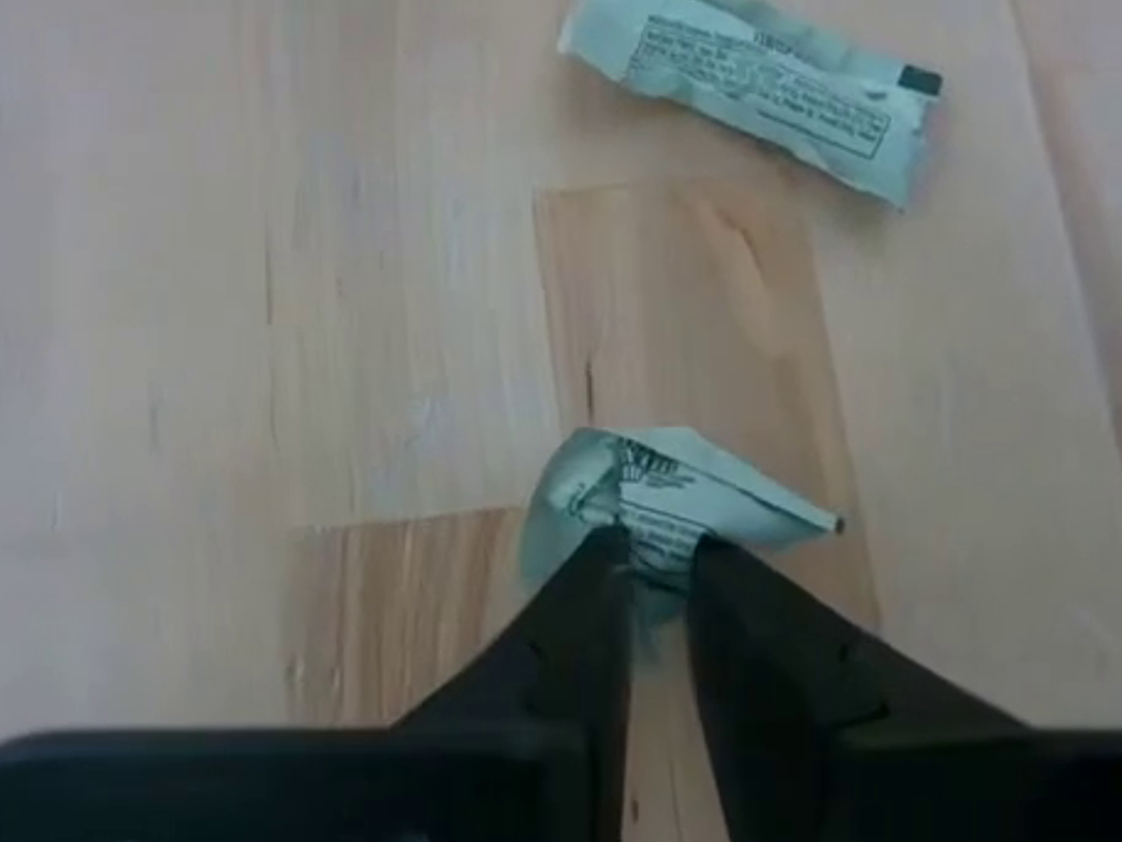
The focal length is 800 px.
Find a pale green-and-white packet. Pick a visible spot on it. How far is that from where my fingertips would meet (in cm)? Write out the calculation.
Where the fingertips would meet: pixel (659, 564), depth: about 11.0 cm
Pale green-and-white packet: pixel (646, 479), depth: about 10.8 cm
Forward = object depth - fingertip depth = 10.8 - 11.0 = -0.2 cm
Right of the fingertips: about -0.2 cm
Down from the fingertips: about -1.2 cm
Straight-line distance = sqrt(forward^2 + right^2 + down^2) = sqrt((-0.2)^2 + (-0.2)^2 + (-1.2)^2) = 1.2 cm
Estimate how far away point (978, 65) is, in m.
0.13
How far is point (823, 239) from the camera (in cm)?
12.6
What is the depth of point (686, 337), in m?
0.12
